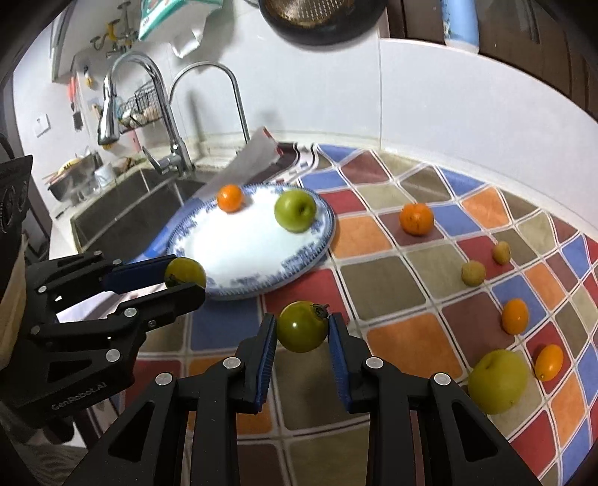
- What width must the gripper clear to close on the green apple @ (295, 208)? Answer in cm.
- It measures about 4.8 centimeters.
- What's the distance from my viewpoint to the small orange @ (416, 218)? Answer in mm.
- The depth is 236 millimeters.
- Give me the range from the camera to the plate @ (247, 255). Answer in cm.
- Approximately 25.5 centimeters.
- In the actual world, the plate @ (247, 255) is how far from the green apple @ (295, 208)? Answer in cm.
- About 7.5 centimeters.
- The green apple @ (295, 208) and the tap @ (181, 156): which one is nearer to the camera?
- Pretty sure it's the green apple.
